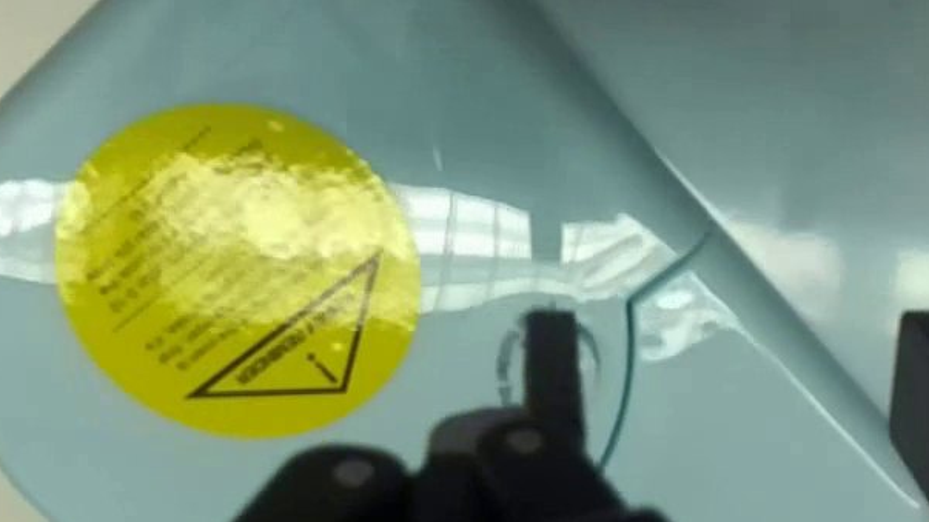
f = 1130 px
Tell me if the yellow sticker at x=239, y=271 would slide into a 20 cm opening without touching the sides.
=> yes
The yellow sticker at x=239, y=271 — depth (centimetres)?
=> 20.0
